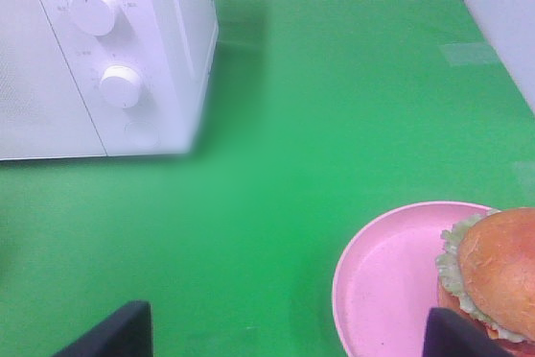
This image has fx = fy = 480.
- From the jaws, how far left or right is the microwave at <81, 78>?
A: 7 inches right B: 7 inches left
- B
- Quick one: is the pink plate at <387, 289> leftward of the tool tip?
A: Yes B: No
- B
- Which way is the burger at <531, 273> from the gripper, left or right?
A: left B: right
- B
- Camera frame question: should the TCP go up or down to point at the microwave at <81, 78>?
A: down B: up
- B
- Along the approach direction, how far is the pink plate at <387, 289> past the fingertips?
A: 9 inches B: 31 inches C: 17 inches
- A
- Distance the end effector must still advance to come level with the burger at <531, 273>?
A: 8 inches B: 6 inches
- B
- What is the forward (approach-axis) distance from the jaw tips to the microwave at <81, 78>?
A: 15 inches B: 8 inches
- A
